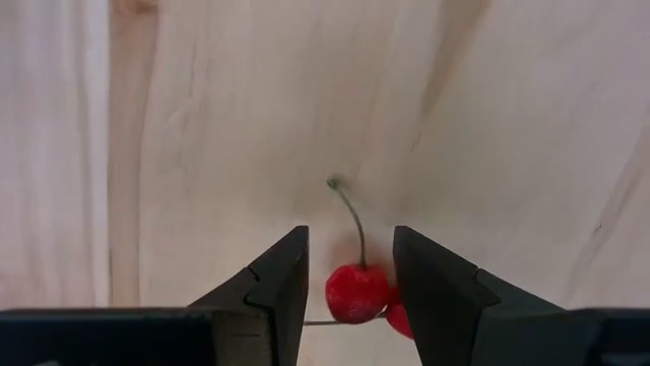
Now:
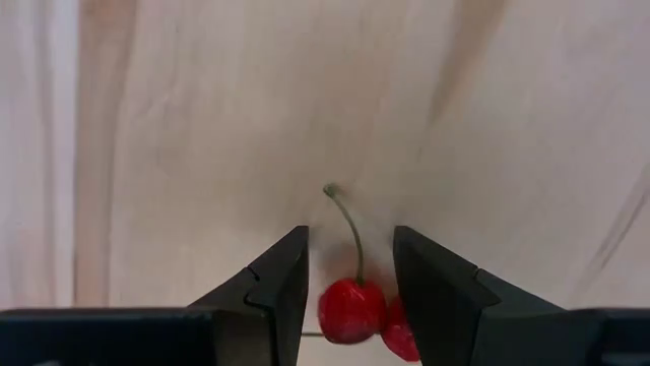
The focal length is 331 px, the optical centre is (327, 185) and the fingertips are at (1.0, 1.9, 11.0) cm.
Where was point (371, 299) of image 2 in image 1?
[374, 281]
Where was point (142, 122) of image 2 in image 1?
[166, 128]
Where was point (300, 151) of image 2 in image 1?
[305, 147]
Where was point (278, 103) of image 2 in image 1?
[285, 104]
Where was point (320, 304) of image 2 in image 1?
[327, 287]
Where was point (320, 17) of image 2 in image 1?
[319, 25]
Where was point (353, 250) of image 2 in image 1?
[356, 237]
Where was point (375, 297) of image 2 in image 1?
[378, 279]
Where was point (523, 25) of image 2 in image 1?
[506, 23]
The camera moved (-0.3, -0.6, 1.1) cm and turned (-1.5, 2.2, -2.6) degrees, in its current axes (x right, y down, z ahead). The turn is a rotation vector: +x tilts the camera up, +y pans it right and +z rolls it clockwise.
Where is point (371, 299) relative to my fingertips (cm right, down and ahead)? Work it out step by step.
Match in image 1: (374, 281)
Lens distortion: small
Corrected for the turn = (374, 281) rotated by (1.5, -2.2, 2.6) degrees = (357, 273)
Shift in y = 273 − 299 = -26 px
Pixels from centre = 273 − 185 = 88 px
Depth = (focal length × move down − pixels from centre × move ahead) ÷ shift = (331 × (-0.6) − 88 × 1.1) ÷ (-26) = (-198.6 − 96.8) ÷ (-26) = -295.4 ÷ (-26) = 11.4 cm
Right of the camera = (x − centre x) × depth ÷ focal length = (371 − 327) × 11.4 ÷ 331 = 1.5 cm
Down from the camera = (y − centre y) × depth ÷ focal length = (299 − 185) × 11.4 ÷ 331 = 3.9 cm
From the fingertips = (right, down, depth) − fingertips = (1.5, 3.9, 11.4) − (1.0, 1.9, 11.0) = (0.5, 2.0, 0.4) cm
Between the fingers? no
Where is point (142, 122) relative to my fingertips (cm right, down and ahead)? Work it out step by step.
Match in image 1: (166, 128)
Lens distortion: small
Corrected for the turn = (166, 128) rotated by (1.5, -2.2, 2.6) degrees = (152, 110)
Shift in y = 110 − 122 = -12 px
Pixels from centre = 110 − 185 = -75 px
Depth = (focal length × move down − pixels from centre × move ahead) ÷ shift = (331 × (-0.6) − (-75) × 1.1) ÷ (-12) = (-198.6 − (-82.5)) ÷ (-12) = -116.1 ÷ (-12) = 9.7 cm
Right of the camera = (x − centre x) × depth ÷ focal length = (142 − 327) × 9.7 ÷ 331 = -5.4 cm
Down from the camera = (y − centre y) × depth ÷ focal length = (122 − 185) × 9.7 ÷ 331 = -1.8 cm
From the fingertips = (right, down, depth) − fingertips = (-5.4, -1.8, 9.7) − (1.0, 1.9, 11.0) = (-6.4, -3.7, -1.3) cm
Between the fingers? no
